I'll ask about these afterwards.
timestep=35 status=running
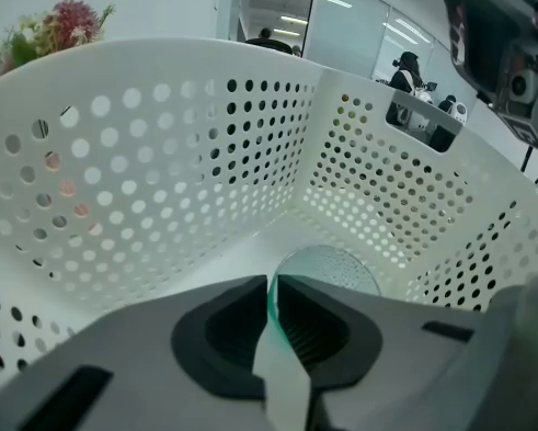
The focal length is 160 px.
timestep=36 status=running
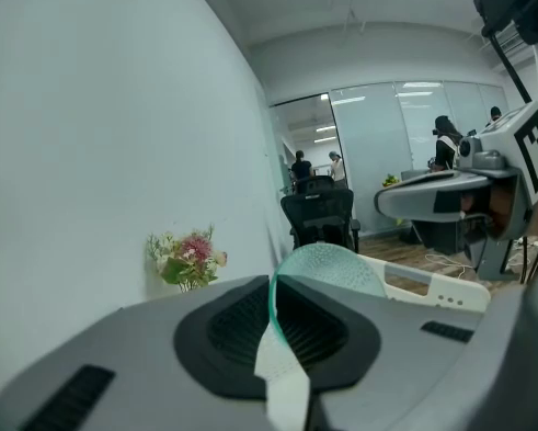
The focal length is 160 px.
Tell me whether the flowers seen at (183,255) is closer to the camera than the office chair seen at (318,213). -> Yes
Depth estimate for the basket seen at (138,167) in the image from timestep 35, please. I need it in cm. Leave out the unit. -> 8.0
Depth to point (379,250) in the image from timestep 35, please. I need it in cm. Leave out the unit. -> 21.0
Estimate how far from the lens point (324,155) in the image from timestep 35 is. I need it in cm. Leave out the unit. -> 20.9
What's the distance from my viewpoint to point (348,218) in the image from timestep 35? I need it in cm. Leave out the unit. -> 22.3
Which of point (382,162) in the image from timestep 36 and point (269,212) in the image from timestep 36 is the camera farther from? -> point (382,162) in the image from timestep 36
